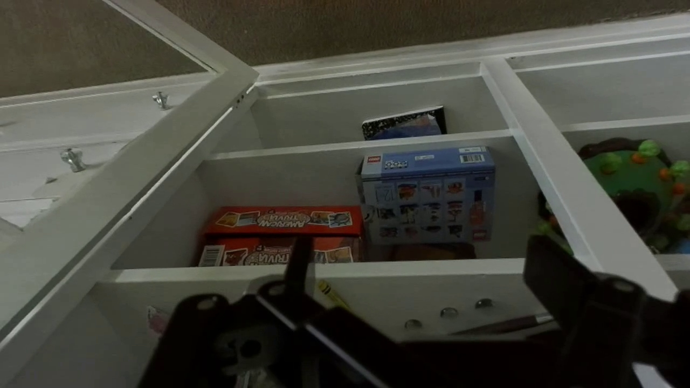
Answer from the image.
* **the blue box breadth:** 7.6 in
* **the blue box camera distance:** 22.9 in
